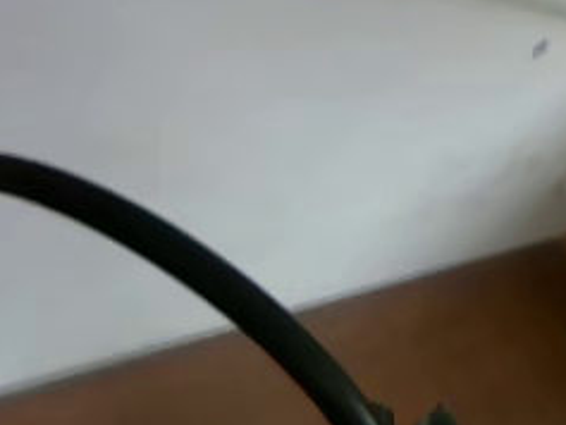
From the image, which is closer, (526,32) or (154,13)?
(154,13)

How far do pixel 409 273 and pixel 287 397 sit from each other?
9.99 inches

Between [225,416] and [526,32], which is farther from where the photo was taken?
[225,416]

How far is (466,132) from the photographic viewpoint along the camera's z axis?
0.65 m

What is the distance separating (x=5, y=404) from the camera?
0.55 m

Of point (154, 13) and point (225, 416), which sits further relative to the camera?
point (225, 416)

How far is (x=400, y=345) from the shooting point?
2.587 ft

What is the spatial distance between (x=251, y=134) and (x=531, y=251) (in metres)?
0.72

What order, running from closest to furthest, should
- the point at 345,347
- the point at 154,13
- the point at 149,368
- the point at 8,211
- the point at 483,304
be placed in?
1. the point at 154,13
2. the point at 8,211
3. the point at 149,368
4. the point at 345,347
5. the point at 483,304

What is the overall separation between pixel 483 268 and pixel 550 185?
0.14 m

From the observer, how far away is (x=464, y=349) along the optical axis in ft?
2.76

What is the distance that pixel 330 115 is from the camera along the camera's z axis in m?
0.50

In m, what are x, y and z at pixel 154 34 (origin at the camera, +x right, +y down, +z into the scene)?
(-0.056, -0.080, 0.360)

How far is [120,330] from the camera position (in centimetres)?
57.3

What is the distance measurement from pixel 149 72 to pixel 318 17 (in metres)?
0.10

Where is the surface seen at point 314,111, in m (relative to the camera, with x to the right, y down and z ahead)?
(0.021, -0.063, 0.485)

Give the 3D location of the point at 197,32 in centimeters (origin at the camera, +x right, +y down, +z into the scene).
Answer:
(-3.9, -8.5, 37.5)

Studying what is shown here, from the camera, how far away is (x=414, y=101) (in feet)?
1.80

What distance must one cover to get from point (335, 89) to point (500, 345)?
0.51 meters

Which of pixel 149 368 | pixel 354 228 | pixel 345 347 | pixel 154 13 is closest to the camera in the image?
pixel 154 13

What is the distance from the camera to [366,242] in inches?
28.08

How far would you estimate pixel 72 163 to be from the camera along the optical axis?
0.40 metres

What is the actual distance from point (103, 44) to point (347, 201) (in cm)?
30.4
